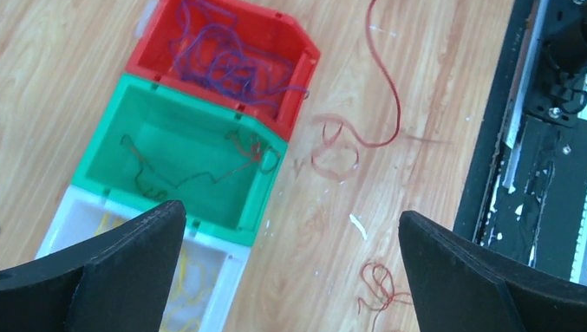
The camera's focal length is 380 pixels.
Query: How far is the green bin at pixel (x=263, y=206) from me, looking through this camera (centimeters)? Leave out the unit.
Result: 40.2
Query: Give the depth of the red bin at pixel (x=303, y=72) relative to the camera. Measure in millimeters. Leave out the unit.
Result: 430
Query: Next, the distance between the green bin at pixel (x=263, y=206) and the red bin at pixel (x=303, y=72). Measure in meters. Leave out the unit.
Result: 0.160
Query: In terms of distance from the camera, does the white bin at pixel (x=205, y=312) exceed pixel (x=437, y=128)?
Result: no
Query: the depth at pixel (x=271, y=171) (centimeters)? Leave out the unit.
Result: 41.0
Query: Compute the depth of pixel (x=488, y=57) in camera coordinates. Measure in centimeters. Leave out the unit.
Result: 50.4
